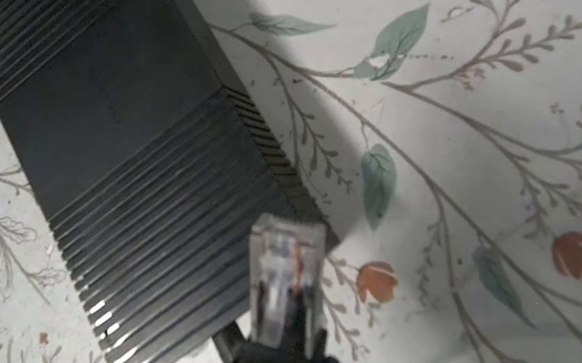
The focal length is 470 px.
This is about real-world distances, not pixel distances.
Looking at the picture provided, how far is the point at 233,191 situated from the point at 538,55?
93mm

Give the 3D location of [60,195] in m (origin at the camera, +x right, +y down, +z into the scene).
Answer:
(-0.067, 0.003, 0.137)

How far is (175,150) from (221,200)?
19 millimetres

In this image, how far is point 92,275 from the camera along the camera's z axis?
0.439ft

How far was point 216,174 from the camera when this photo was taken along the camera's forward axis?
0.410 feet

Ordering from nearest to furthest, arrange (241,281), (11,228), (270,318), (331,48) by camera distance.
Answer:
(270,318), (241,281), (331,48), (11,228)

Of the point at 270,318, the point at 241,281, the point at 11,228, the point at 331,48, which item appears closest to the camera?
the point at 270,318

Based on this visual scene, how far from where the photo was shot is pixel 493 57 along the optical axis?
0.439ft

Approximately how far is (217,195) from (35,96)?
0.215 ft

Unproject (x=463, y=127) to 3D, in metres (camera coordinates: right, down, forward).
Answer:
(0.050, -0.015, 0.136)

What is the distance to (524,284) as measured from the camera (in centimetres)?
13.4

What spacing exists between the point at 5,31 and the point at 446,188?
5.57 inches

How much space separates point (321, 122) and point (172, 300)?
6.4 centimetres

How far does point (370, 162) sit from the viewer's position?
14.2 centimetres

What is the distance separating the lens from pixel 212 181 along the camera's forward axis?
126mm

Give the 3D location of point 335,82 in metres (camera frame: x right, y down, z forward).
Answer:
(0.013, -0.030, 0.144)

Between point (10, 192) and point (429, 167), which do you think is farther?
point (10, 192)

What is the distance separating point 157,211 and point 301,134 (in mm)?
48

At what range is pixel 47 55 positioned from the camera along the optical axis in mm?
138

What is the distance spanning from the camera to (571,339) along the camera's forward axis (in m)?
0.132

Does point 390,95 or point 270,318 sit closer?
point 270,318

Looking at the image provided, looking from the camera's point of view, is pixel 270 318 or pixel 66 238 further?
pixel 66 238

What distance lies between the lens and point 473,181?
0.136m
